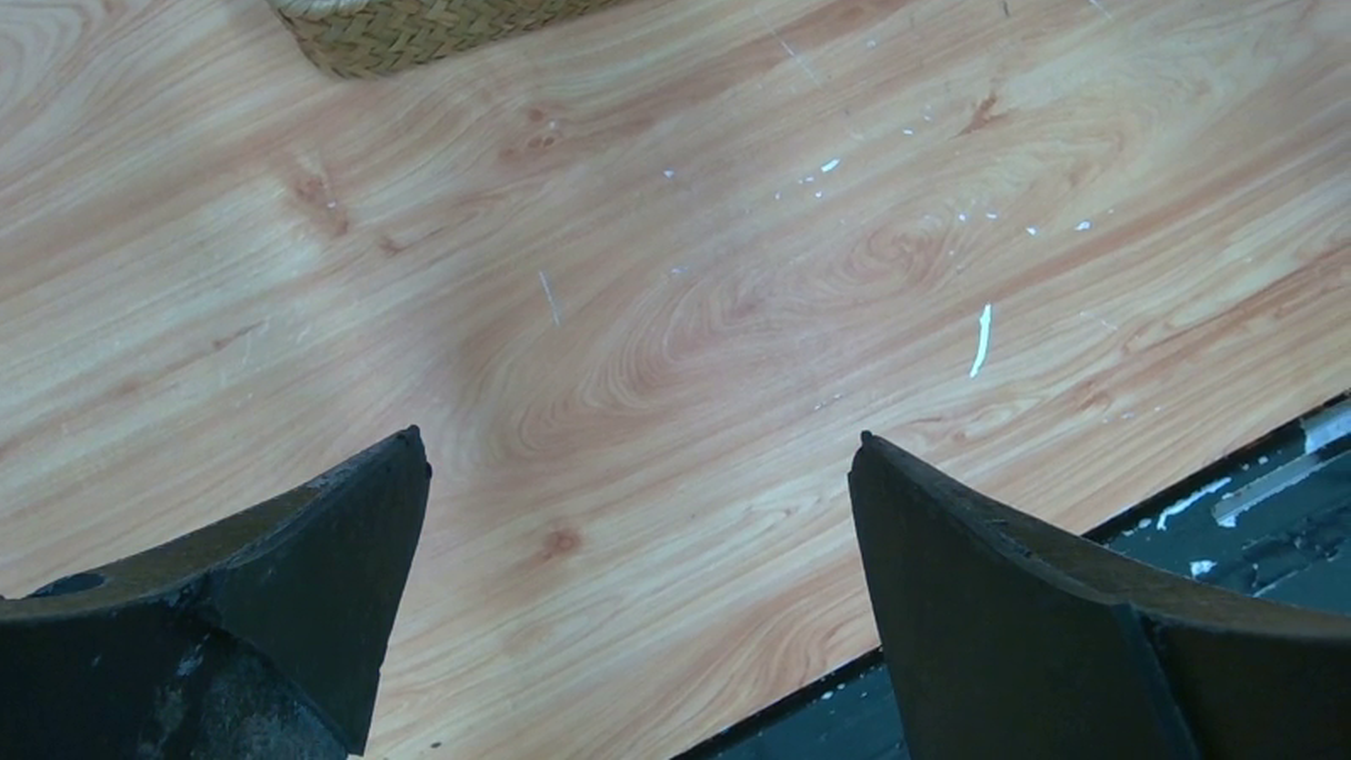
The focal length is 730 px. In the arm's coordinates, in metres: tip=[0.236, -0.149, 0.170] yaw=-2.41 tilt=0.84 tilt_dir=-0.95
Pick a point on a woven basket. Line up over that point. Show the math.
Woven basket: pixel (381, 14)
Spot straight below the gripper: (592, 379)
Error right in the picture ≈ -0.072 m
Error up in the picture ≈ 0.123 m
Picture right, in the arm's axes = (cos(yaw), sin(yaw)) = (cos(-2.41), sin(-2.41)) = (-0.744, -0.668)
Picture up, in the arm's axes = (-sin(yaw), cos(yaw)) = (0.668, -0.744)
Move = error right × picture right + error up × picture up = -0.072 × (-0.744, -0.668) + 0.123 × (0.668, -0.744) = (0.136, -0.043) m
Target = tip + move = (0.236, -0.149) + (0.136, -0.043) = (0.372, -0.192) m
Length of the move = √(0.136² + (-0.043)²) = 0.143 m
Lined up already (within 0.02 m)? 0.143 ≥ 0.02, so no
